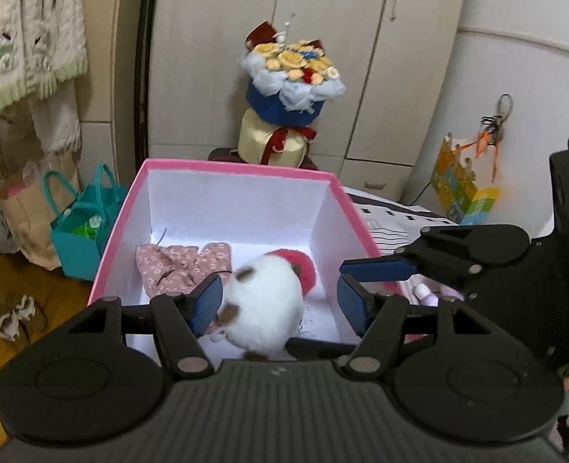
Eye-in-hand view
- What depth would a depth sensor at the camera report for the flower bouquet at column 293, row 83? Give it in centimeters. A rough figure will do.
- 60 cm.
- What depth would a depth sensor at the camera report for the floral pink cloth at column 179, row 262? Give it in centimeters. A rough figure will do.
- 26 cm.
- What depth would a depth sensor at the camera report for the pink box at column 233, row 168? Give it in centimeters. A rough figure will do.
- 29 cm.
- What depth would a depth sensor at the camera report for the point at column 353, row 20? Give it in centimeters. A rough figure will do.
- 74 cm.
- What depth would a depth sensor at the camera report for the point at column 353, row 33? Give it in centimeters. A rough figure will do.
- 77 cm.
